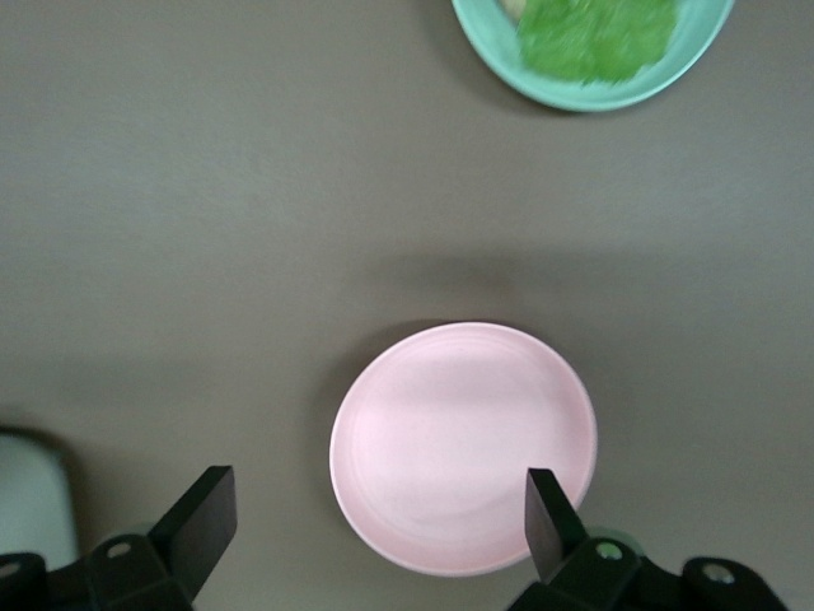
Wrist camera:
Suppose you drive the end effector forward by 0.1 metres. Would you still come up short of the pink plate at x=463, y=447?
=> yes
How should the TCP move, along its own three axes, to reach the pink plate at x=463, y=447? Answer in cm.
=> Go 5.1 centimetres right, 6.5 centimetres down and 22.0 centimetres forward.
